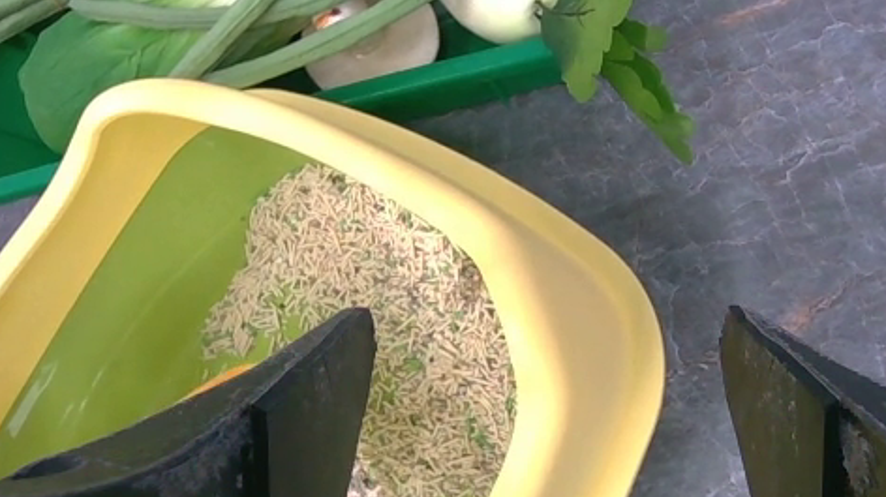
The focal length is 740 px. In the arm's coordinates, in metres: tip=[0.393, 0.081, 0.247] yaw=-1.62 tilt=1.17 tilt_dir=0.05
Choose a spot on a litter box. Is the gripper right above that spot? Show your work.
Litter box: at (79, 325)
Going straight down, the gripper lands at: (619, 379)
Offset right in the image ≈ -0.253 m
Offset up in the image ≈ 0.032 m
Image right, in the arm's axes = (cos(yaw), sin(yaw)) = (cos(-1.62), sin(-1.62)) = (-0.049, -0.999)
Image up, in the arm's axes = (-sin(yaw), cos(yaw)) = (0.999, -0.049)
Move = offset right × image right + offset up × image up = -0.253 × (-0.049, -0.999) + 0.032 × (0.999, -0.049) = (0.044, 0.251) m
New position = tip + move = (0.393, 0.081) + (0.044, 0.251) = (0.437, 0.332) m
Length of the move = √(0.044² + 0.251²) = 0.255 m
Lined up (within 0.02 m)? 0.255 ≥ 0.02, so no
